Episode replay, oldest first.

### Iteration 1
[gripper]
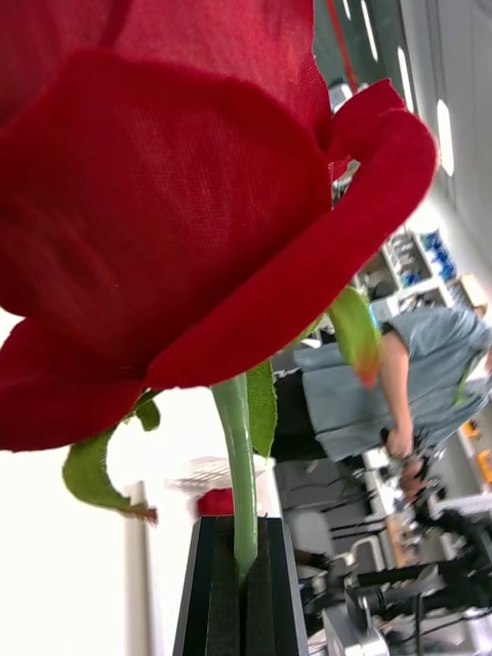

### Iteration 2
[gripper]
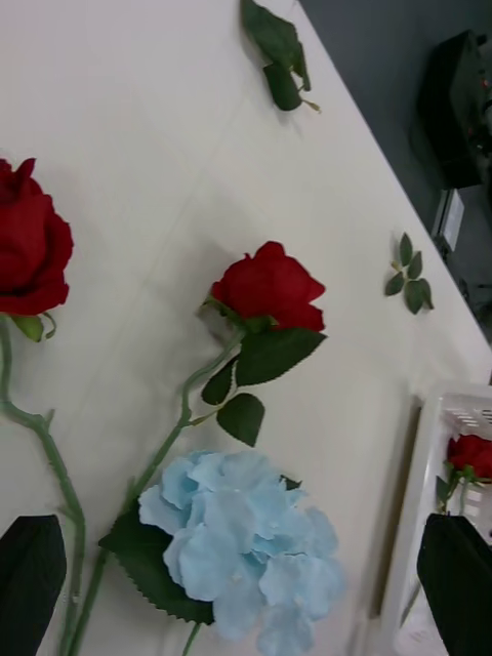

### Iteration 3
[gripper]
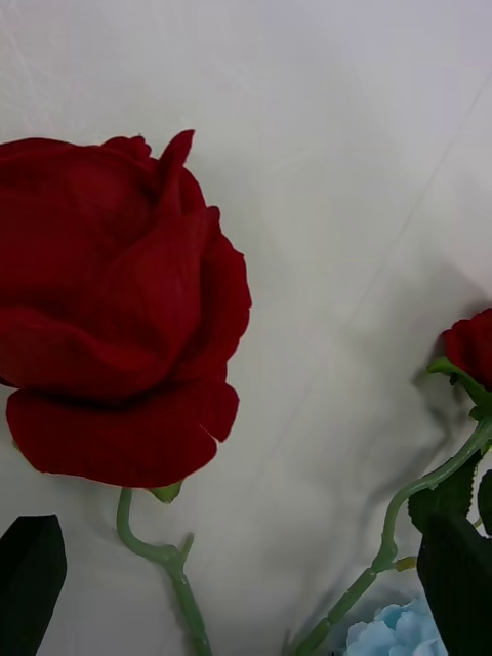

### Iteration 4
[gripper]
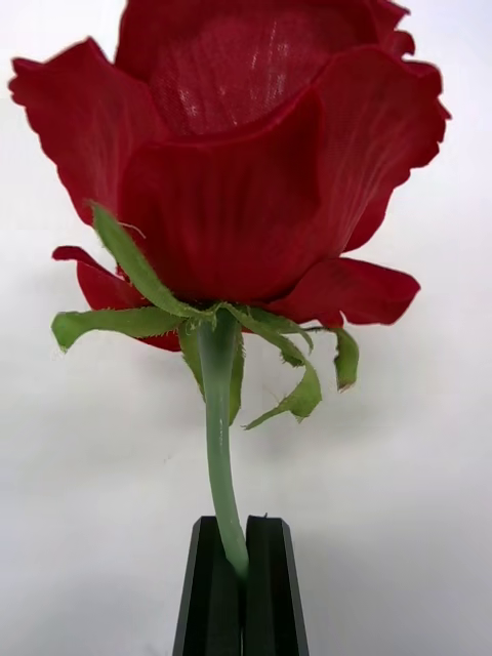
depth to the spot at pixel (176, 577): 0.14m
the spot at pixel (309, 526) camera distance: 0.15m
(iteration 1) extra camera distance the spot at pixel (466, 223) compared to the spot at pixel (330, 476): 2.04m
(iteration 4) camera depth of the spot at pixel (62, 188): 0.16m
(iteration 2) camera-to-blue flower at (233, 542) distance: 0.24m
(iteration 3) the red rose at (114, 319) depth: 0.08m
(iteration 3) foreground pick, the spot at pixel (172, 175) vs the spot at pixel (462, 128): The spot at pixel (172, 175)
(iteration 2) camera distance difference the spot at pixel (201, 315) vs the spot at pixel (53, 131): 0.08m
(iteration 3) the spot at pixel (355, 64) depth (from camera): 0.16m
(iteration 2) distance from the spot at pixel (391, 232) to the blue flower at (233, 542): 0.44m
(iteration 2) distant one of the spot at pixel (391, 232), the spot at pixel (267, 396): The spot at pixel (391, 232)
